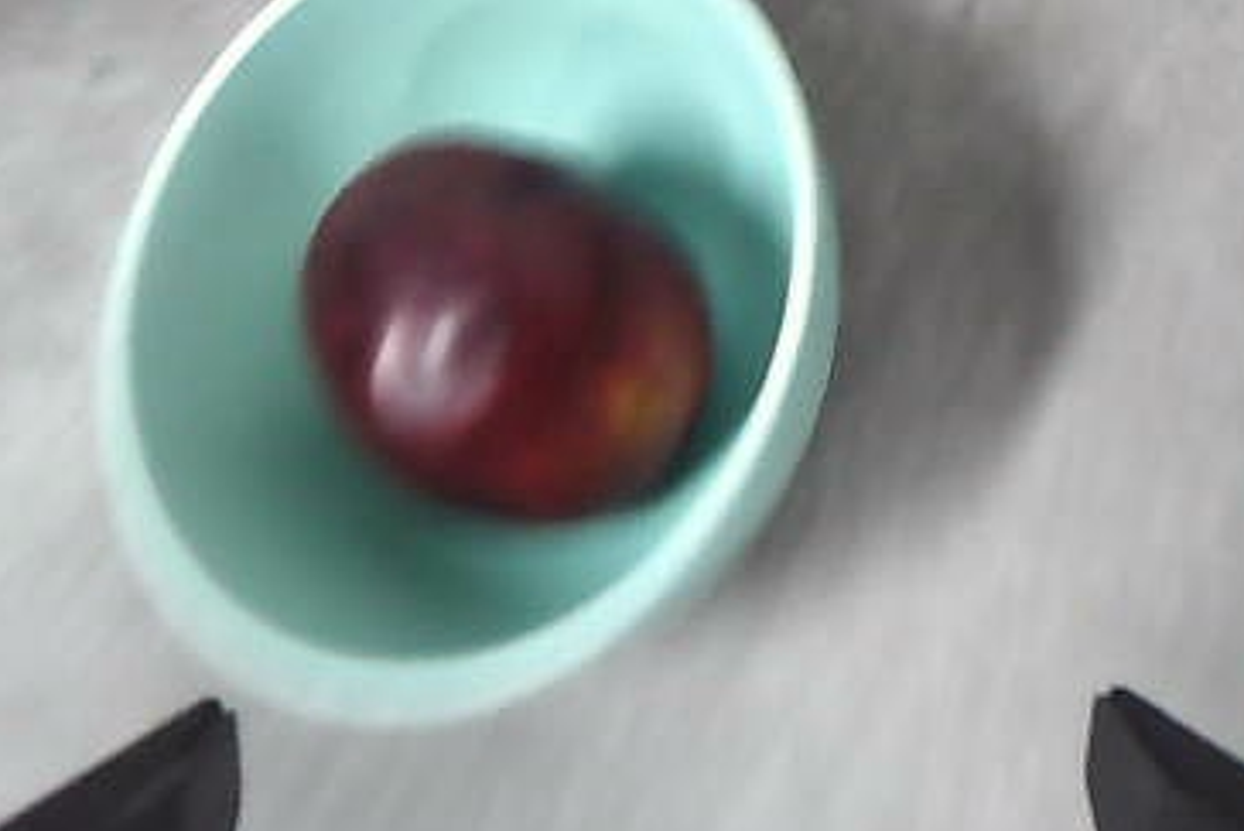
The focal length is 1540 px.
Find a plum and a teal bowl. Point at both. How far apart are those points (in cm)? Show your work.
Plum: pixel (510, 330), depth ≈ 21.5 cm
Teal bowl: pixel (541, 22), depth ≈ 26.3 cm
Difference across the image ≈ 5.4 cm
Depth difference = 26.3 - 21.5 = 4.8 cm
Total distance = sqrt(difference across the image^2 + depth difference^2) = sqrt(5.4^2 + 4.8^2) = 7.2 cm
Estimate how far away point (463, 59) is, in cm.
27.1
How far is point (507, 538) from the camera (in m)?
0.259
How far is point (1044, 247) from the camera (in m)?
0.244
